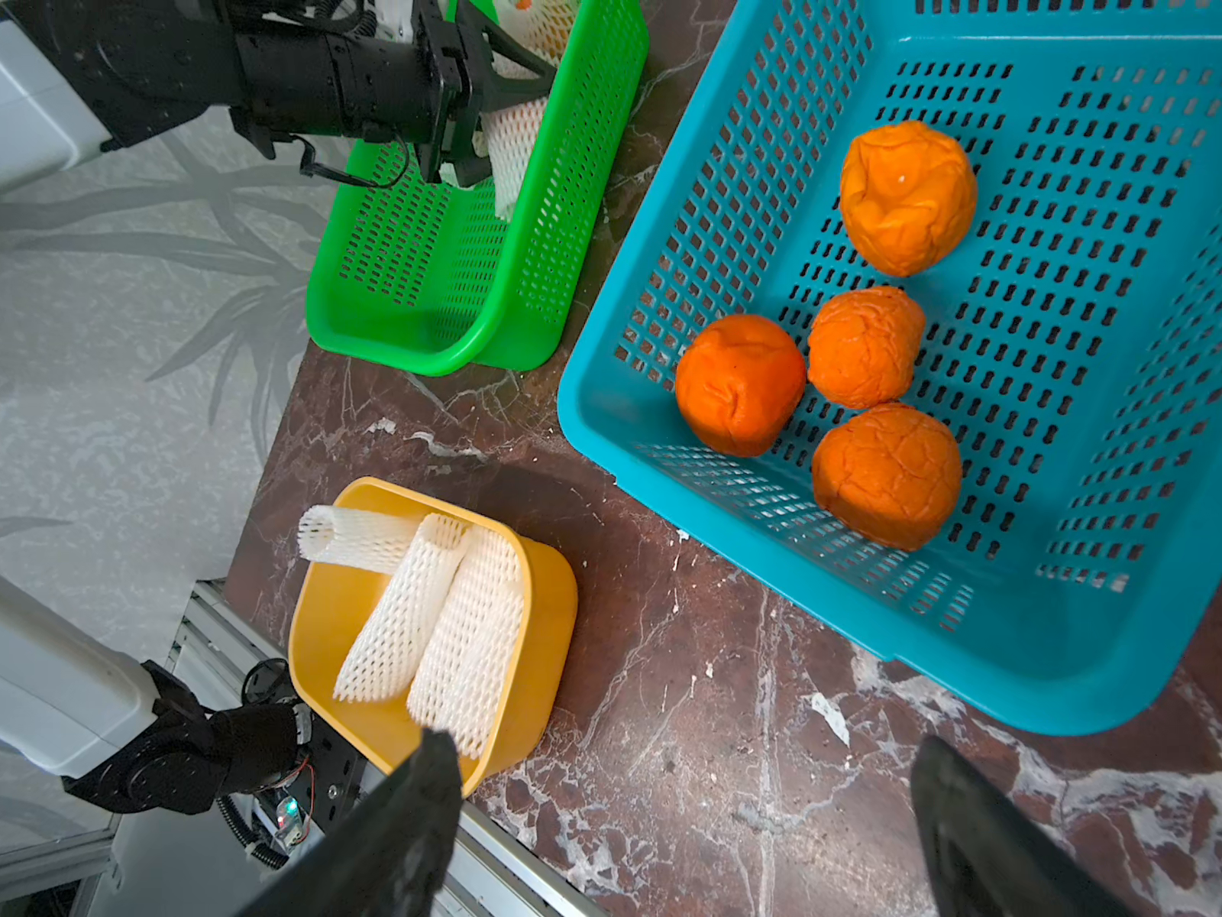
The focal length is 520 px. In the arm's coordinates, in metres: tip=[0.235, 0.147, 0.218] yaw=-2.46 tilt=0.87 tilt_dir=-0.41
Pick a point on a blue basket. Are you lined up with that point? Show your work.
Blue basket: pixel (1197, 144)
Where the gripper would land if lowered vertically: (872, 670)
Error right in the image ≈ 0.173 m
Error up in the image ≈ 0.234 m
Image right, in the arm's axes = (cos(yaw), sin(yaw)) = (cos(-2.46), sin(-2.46)) = (-0.777, -0.630)
Image up, in the arm's axes = (-sin(yaw), cos(yaw)) = (0.630, -0.777)
Move = error right × image right + error up × image up = 0.173 × (-0.777, -0.630) + 0.234 × (0.630, -0.777) = (0.013, -0.291) m
Target = tip + move = (0.235, 0.147) + (0.013, -0.291) = (0.248, -0.144) m
Length of the move = √(0.013² + (-0.291)²) = 0.291 m
Lined up (within 0.02 m)? 0.291 ≥ 0.02, so no
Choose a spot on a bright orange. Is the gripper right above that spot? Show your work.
Bright orange: pixel (887, 463)
Where the gripper would land if lowered vertically: (872, 670)
Error right in the image ≈ 0.024 m
Error up in the image ≈ 0.087 m
Image right, in the arm's axes = (cos(yaw), sin(yaw)) = (cos(-2.46), sin(-2.46)) = (-0.777, -0.630)
Image up, in the arm's axes = (-sin(yaw), cos(yaw)) = (0.630, -0.777)
Move = error right × image right + error up × image up = 0.024 × (-0.777, -0.630) + 0.087 × (0.630, -0.777) = (0.036, -0.083) m
Target = tip + move = (0.235, 0.147) + (0.036, -0.083) = (0.271, 0.064) m
Length of the move = √(0.036² + (-0.083)²) = 0.090 m
Lined up (within 0.02 m)? 0.090 ≥ 0.02, so no
